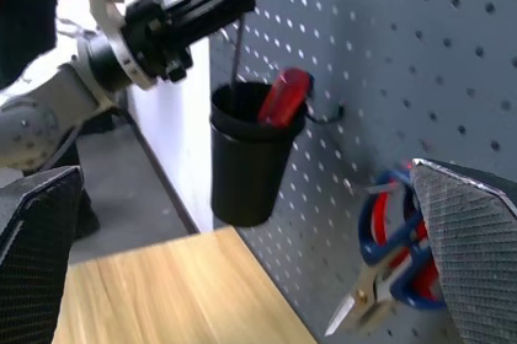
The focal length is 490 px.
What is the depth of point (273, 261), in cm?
62.0
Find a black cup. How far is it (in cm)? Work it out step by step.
Location: (233, 198)
Endpoints: (212, 154), (288, 154)
Size in pixels = 288 - 212 = 76 px
True size ≈ 6.3 cm
Distance = focal length × true size / size in pixels = 490 × 6.3 / 76 = 40.6 cm
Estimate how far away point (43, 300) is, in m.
0.08
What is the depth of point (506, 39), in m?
0.26
